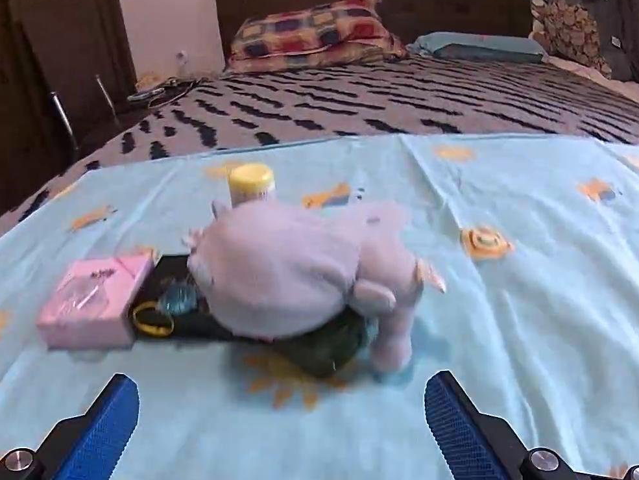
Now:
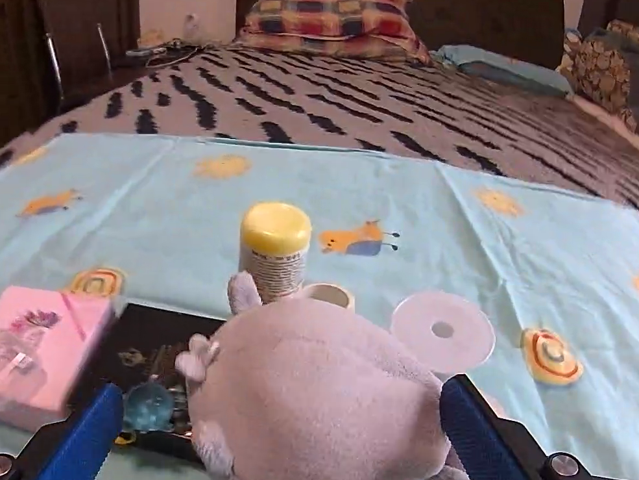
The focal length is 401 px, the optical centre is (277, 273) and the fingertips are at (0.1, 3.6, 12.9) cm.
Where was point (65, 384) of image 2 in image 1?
[123, 304]
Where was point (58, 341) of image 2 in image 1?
[116, 282]
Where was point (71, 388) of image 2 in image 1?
[128, 305]
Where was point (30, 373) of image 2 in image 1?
[99, 301]
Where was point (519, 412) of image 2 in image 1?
[458, 279]
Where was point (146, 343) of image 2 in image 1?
[177, 272]
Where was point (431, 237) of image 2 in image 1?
[389, 185]
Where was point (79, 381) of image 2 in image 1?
[133, 300]
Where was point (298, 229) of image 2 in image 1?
[263, 174]
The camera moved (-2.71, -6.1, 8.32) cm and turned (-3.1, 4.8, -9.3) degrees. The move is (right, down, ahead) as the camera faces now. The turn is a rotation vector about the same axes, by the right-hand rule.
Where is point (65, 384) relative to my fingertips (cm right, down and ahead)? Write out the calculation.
Same point in image 1: (123, 304)
Lens distortion: too large to triangulate
Depth by eye ~ 15.3 cm
Right of the camera ~ -9.3 cm
Down from the camera ~ 4.8 cm
From the fingertips = (right, down, depth) - fingertips = (-9.3, 4.8, 15.3) - (0.1, 3.6, 12.9) = (-9.4, 1.2, 2.4) cm
Is that point where the fingertips would close? no
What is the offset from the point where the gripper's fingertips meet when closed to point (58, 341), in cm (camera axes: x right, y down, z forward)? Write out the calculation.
Same point in image 1: (116, 282)
Lens distortion: too large to triangulate
Depth by eye ~ 17.1 cm
Right of the camera ~ -10.6 cm
Down from the camera ~ 3.3 cm
From the fingertips = (right, down, depth) - fingertips = (-10.6, 3.3, 17.1) - (0.1, 3.6, 12.9) = (-10.7, -0.3, 4.2) cm
Is that point where the fingertips would close? no
